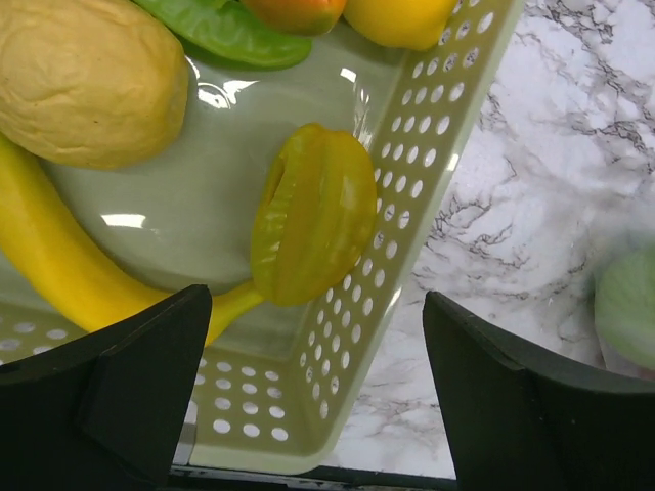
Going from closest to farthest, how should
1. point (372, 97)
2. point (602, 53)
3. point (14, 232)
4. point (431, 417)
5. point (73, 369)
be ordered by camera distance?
point (73, 369), point (14, 232), point (372, 97), point (602, 53), point (431, 417)

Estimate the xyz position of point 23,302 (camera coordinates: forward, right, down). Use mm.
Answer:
(211, -164, 28)

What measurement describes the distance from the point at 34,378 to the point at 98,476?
0.099 feet

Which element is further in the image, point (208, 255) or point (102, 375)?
point (208, 255)

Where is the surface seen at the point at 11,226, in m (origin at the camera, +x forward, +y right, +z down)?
(0.177, -0.143, -0.011)

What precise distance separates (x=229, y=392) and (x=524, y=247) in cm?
22.3

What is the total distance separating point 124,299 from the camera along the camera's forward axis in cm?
19.9

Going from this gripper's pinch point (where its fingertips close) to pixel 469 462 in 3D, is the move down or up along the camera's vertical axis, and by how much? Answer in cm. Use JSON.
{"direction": "down", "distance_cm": 3.5}

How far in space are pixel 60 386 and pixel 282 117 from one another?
0.598 ft

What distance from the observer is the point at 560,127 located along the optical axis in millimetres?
268

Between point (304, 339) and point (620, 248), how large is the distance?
25.8 centimetres

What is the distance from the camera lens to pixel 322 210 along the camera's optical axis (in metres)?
0.187

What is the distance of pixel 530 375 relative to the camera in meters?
0.072

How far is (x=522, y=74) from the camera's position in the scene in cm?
25.2

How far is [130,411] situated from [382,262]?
0.415ft

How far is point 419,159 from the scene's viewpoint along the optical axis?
0.188 meters

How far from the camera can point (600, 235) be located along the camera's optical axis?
30.3 cm

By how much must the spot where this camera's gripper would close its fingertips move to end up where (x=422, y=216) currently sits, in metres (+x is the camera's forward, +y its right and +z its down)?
(0.024, 0.046, -0.033)

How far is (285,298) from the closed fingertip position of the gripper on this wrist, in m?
0.061

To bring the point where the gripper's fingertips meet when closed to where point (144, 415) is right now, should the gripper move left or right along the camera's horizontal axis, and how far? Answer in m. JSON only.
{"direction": "left", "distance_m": 0.040}

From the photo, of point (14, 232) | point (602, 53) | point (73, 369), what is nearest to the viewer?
point (73, 369)

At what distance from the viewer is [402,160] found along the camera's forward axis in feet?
0.663

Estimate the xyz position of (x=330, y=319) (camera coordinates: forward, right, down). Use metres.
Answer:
(0.226, 0.000, 0.039)

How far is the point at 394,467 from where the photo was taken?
0.322 m

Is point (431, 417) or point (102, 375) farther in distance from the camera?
point (431, 417)

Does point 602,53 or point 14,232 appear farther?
point 602,53

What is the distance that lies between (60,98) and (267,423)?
0.165 metres
